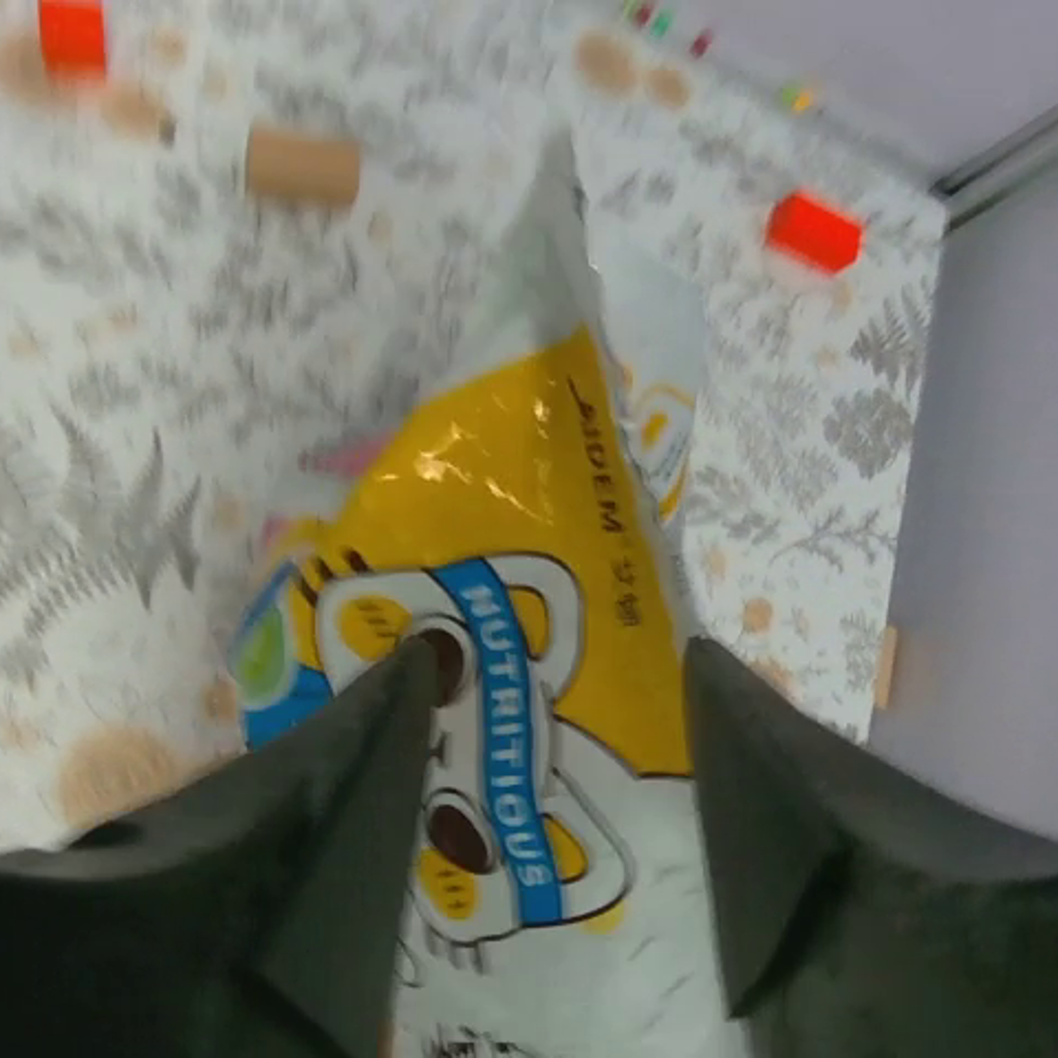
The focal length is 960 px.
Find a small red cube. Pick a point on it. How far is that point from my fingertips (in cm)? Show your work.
Where the fingertips would meet: pixel (557, 657), depth ≈ 14.9 cm
Small red cube: pixel (816, 232), depth ≈ 55.7 cm
Forward = object depth - fingertip depth = 55.7 - 14.9 = 40.8 cm
Right of the fingertips ≈ 14.9 cm
Down from the fingertips ≈ -19.8 cm
Total distance = √(forward² + right² + down²) = √(40.8² + 14.9² + (-19.8)²) = 47.7 cm
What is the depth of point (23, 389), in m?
0.40
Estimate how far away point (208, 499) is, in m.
0.42
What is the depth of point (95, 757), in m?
0.39
